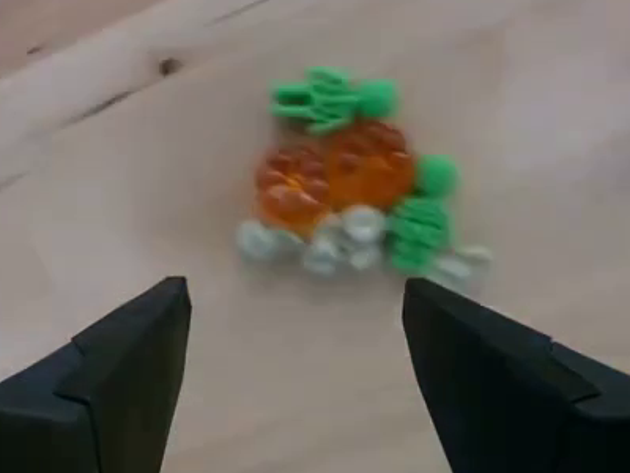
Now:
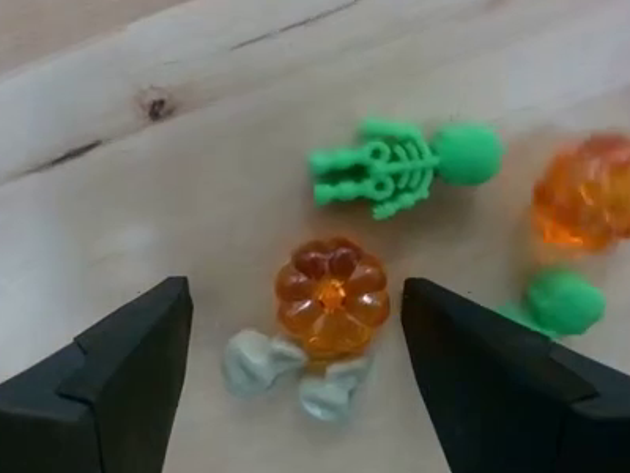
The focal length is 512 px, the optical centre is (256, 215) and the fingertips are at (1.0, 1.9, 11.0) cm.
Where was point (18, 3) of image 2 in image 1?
[69, 0]
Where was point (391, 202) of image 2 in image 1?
[326, 123]
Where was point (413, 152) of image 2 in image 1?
[340, 90]
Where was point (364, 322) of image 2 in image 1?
[318, 200]
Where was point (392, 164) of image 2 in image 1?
[326, 97]
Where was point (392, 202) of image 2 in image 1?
[327, 123]
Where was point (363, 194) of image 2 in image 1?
[310, 112]
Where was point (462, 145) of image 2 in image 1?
[372, 91]
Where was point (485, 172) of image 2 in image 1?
[386, 110]
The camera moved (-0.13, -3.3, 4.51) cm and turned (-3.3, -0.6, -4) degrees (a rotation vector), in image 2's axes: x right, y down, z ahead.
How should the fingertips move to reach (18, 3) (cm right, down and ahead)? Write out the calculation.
Match in image 1: (69, 0)
Lens distortion: small
Corrected for the turn = (69, 0) rotated by (3.3, 0.6, 4) degrees = (87, -47)
Disparity in x = 87 - 18 = 69 px
Pixels from centre = 87 - 256 = -169 px
Depth = (focal length · move right - pixels from centre · move ahead) / disparity = (512 · (-0.13) - (-169) · 4.51) / 69 = (-66.56 - (-762.19)) / 69 = 695.63 / 69 = 10.1 cm
Right of the camera = (x - centre x) · depth / focal length = (18 - 256) · 10.1 / 512 = -4.7 cm
Down from the camera = (y - centre y) · depth / focal length = (3 - 215) · 10.1 / 512 = -4.2 cm
Offset = (right, down, depth) - fingertips = (-4.7, -4.2, 10.1) - (1.0, 1.9, 11.0) = (-5.7, -6.1, -0.9) cm
Between the fingers? no
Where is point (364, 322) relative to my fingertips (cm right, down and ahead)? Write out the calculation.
Match in image 1: (318, 200)
Lens distortion: small
Corrected for the turn = (318, 200) rotated by (3.3, 0.6, 4) degrees = (326, 175)
Disparity in y = 175 - 322 = -147 px
Pixels from centre = 175 - 215 = -40 px
Depth = (focal length · move down - pixels from centre · move ahead) / disparity = (512 · (-3.3) - (-40) · 4.51) / (-147) = (-1689.6 - (-180.4)) / (-147) = -1509.2 / (-147) = 10.3 cm
Right of the camera = (x - centre x) · depth / focal length = (364 - 256) · 10.3 / 512 = 2.2 cm
Down from the camera = (y - centre y) · depth / focal length = (322 - 215) · 10.3 / 512 = 2.2 cm
Offset = (right, down, depth) - fingertips = (2.2, 2.2, 10.3) - (1.0, 1.9, 11.0) = (1.2, 0.3, -0.7) cm
Between the fingers? yes
